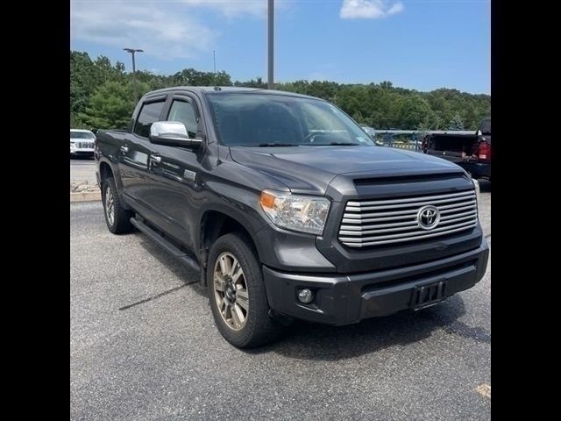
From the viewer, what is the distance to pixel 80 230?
6.91 meters

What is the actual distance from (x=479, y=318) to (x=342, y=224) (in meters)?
1.79

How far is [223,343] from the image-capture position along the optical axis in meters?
3.31

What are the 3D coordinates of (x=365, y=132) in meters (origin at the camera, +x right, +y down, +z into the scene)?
(0.85, -0.78, 4.66)

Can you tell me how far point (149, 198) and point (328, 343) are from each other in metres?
2.50

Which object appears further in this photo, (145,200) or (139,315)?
(145,200)

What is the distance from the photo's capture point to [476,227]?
3395mm

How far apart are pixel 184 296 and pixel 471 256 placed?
2457 millimetres

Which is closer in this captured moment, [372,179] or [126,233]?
[372,179]

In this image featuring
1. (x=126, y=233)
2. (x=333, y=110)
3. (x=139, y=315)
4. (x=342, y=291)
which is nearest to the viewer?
(x=342, y=291)

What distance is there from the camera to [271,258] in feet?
9.11

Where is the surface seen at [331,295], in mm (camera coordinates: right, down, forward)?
(296, 488, 2664)

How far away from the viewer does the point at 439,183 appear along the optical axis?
3.12m

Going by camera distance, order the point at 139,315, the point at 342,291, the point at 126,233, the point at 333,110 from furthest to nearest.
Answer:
1. the point at 126,233
2. the point at 333,110
3. the point at 139,315
4. the point at 342,291

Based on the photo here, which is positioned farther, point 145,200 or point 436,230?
point 145,200

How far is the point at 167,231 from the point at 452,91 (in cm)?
2619

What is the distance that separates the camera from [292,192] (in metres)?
2.78

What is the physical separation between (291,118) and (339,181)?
1.63 m

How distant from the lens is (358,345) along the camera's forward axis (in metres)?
3.28

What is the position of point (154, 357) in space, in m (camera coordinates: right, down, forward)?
(-0.85, 1.00, 3.13)

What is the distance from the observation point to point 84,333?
11.4 feet

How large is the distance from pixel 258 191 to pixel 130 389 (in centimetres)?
141

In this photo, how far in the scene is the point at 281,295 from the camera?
2.75m
